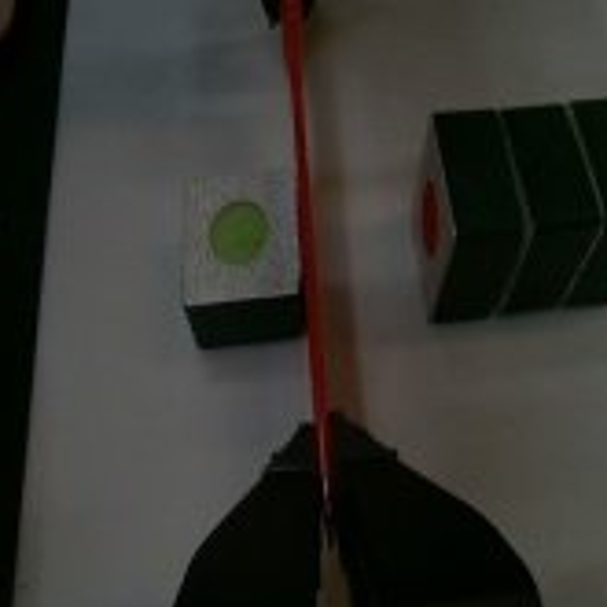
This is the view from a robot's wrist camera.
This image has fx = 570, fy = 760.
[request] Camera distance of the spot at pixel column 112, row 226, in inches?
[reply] about 8.3 in
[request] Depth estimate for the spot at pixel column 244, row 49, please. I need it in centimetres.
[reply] about 24.5 cm
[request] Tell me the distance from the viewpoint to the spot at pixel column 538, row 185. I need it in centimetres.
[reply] about 16.4 cm
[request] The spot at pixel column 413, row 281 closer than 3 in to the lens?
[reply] no
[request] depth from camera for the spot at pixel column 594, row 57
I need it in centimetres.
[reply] about 24.3 cm
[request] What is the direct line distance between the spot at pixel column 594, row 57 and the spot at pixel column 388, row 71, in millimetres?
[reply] about 88 mm
